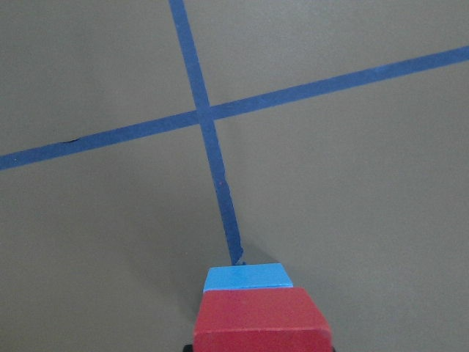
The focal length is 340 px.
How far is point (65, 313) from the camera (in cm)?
23.6
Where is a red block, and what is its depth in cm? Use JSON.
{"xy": [264, 319], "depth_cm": 13.5}
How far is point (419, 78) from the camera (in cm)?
23.5
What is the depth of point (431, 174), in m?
0.234
